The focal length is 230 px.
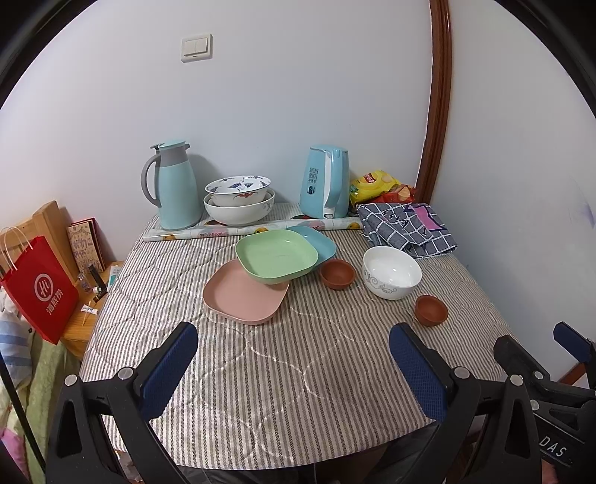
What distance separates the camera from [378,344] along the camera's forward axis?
1.105ft

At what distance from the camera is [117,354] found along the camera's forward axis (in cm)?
27.6

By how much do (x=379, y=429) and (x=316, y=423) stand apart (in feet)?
0.285

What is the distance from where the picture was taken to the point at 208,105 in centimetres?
51.5

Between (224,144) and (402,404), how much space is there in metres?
0.740

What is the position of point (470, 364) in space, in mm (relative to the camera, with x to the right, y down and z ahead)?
(319, 191, 290)

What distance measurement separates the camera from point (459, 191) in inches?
23.80

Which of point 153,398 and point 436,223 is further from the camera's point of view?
point 436,223

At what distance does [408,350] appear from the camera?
0.088 m

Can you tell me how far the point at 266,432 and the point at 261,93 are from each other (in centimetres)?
75.4

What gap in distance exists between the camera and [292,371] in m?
0.301

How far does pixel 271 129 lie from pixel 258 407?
671 millimetres

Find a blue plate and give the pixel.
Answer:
[319, 242]

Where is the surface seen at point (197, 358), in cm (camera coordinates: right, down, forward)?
(-14.6, 15.1, 30.2)

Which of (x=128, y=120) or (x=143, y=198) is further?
(x=143, y=198)

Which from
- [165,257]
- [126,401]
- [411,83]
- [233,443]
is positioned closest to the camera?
[126,401]

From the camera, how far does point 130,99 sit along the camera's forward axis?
1.402ft

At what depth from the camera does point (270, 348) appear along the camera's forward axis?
1.079ft
